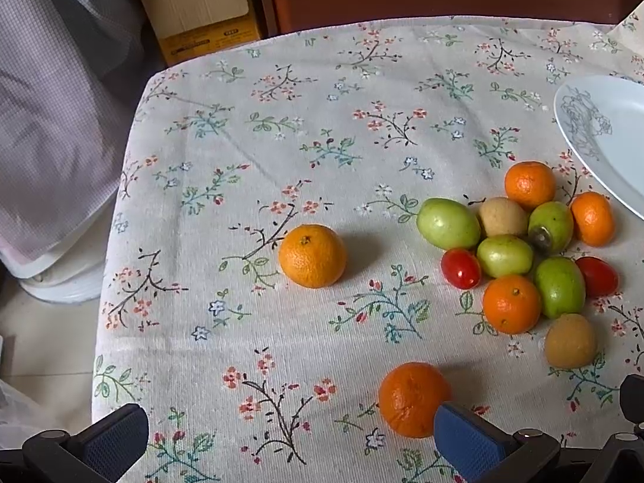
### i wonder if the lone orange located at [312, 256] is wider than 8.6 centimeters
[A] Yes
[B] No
B

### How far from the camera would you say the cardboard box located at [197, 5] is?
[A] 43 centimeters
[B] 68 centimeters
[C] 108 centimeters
A

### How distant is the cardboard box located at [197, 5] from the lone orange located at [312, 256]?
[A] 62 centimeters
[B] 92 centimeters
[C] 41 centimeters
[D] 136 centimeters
C

